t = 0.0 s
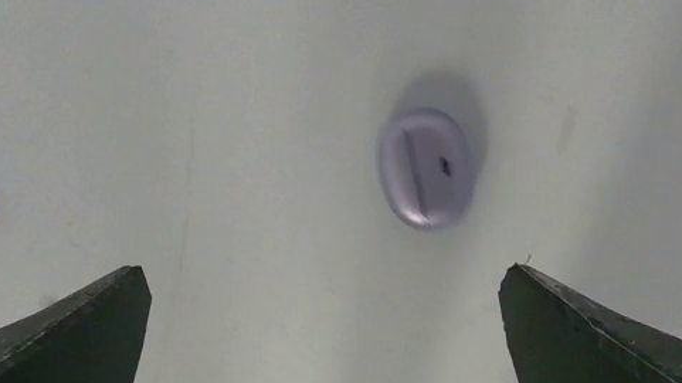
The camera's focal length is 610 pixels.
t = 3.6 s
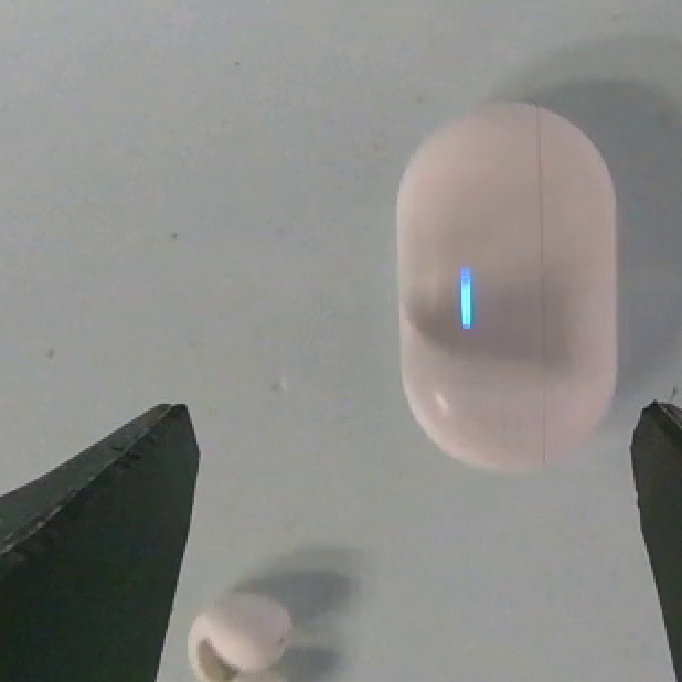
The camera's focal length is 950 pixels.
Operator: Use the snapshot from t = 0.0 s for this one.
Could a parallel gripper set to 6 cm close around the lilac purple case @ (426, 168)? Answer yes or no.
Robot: yes
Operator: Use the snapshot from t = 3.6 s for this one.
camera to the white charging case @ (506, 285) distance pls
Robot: Looking through the camera, the white charging case @ (506, 285) is about 18.7 cm away.
